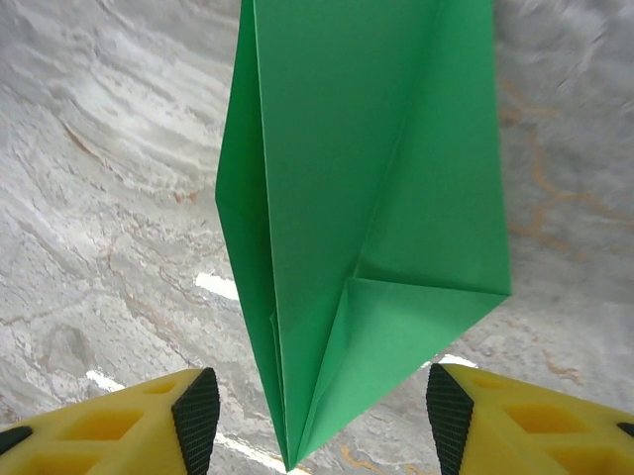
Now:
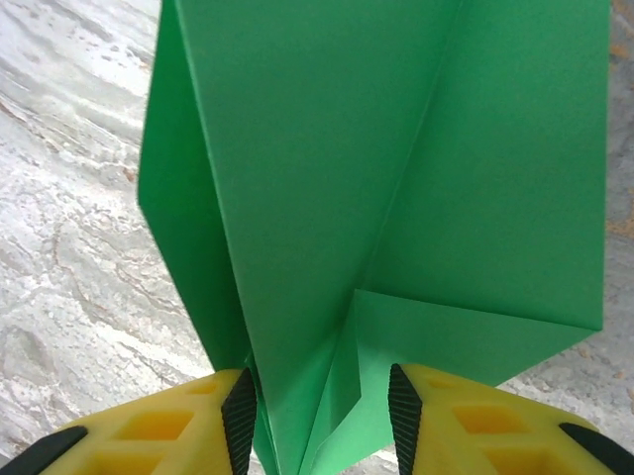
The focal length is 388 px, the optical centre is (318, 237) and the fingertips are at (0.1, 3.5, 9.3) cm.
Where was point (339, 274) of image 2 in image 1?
[334, 264]
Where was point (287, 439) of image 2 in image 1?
[295, 397]
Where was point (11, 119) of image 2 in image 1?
[88, 156]
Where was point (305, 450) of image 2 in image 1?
[309, 409]
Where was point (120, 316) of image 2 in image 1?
[158, 310]
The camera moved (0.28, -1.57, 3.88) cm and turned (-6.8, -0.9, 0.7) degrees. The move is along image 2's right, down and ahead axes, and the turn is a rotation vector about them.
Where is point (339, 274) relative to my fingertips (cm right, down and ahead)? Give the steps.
Match in image 1: (334, 264)
Lens distortion: small
Without the rotation = (334, 264) rotated by (6.8, 0.9, -0.7) degrees = (340, 218)
Shift in y = 218 − 274 = -56 px
Pixels from centre = 218 − 237 = -19 px
Depth = (focal length × move down − pixels from centre × move ahead) ÷ shift = (388 × (-1.57) − (-19) × 3.88) ÷ (-56) = (-609.16 − (-73.72)) ÷ (-56) = -535.44 ÷ (-56) = 9.6 cm
Right of the camera = (x − centre x) × depth ÷ focal length = (339 − 318) × 9.6 ÷ 388 = 0.5 cm
Down from the camera = (y − centre y) × depth ÷ focal length = (274 − 237) × 9.6 ÷ 388 = 0.9 cm
Offset = (right, down, depth) − fingertips = (0.5, 0.9, 9.6) − (0.1, 3.5, 9.3) = (0.4, -2.6, 0.3) cm
If I closed now, would that point be between the fingertips? no
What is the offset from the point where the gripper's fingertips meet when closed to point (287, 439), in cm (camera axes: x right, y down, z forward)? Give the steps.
Match in image 1: (295, 397)
Lens distortion: small
Without the rotation = (295, 397) rotated by (6.8, 0.9, -0.7) degrees = (304, 346)
Shift in y = 346 − 439 = -93 px
Pixels from centre = 346 − 237 = 109 px
Depth = (focal length × move down − pixels from centre × move ahead) ÷ shift = (388 × (-1.57) − 109 × 3.88) ÷ (-93) = (-609.16 − 422.92) ÷ (-93) = -1032.08 ÷ (-93) = 11.1 cm
Right of the camera = (x − centre x) × depth ÷ focal length = (287 − 318) × 11.1 ÷ 388 = -0.9 cm
Down from the camera = (y − centre y) × depth ÷ focal length = (439 − 237) × 11.1 ÷ 388 = 5.8 cm
Offset = (right, down, depth) − fingertips = (-0.9, 5.8, 11.1) − (0.1, 3.5, 9.3) = (-1.0, 2.3, 1.8) cm
If I closed now, would that point be between the fingertips? no
